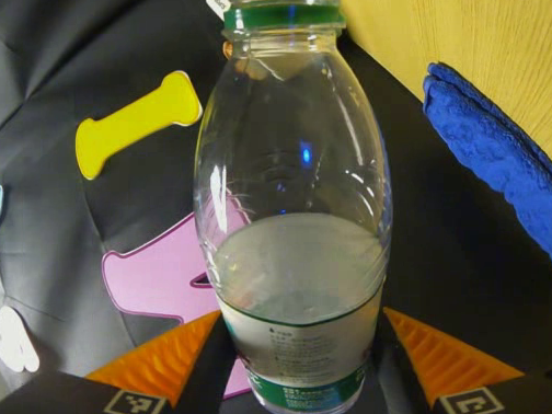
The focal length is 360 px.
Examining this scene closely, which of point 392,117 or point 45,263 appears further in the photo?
point 45,263

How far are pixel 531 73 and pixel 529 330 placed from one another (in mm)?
362

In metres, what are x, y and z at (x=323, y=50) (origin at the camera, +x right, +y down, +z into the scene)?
(0.012, -0.046, 0.085)

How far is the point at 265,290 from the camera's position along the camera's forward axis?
0.102 metres

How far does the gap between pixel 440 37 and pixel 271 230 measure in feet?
0.999

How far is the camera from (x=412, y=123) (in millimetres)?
490

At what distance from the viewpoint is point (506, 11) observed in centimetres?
15.4

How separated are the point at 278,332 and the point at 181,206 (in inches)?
19.20

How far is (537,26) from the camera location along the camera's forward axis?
0.137m

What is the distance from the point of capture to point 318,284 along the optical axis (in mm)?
100

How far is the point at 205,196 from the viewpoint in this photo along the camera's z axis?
0.099 m

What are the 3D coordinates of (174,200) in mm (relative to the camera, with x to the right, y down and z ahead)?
(-169, -8, 576)

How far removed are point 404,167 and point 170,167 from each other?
1.278ft

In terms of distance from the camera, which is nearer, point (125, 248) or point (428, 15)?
point (428, 15)

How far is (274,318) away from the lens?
4.13 inches

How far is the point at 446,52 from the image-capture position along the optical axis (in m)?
0.291
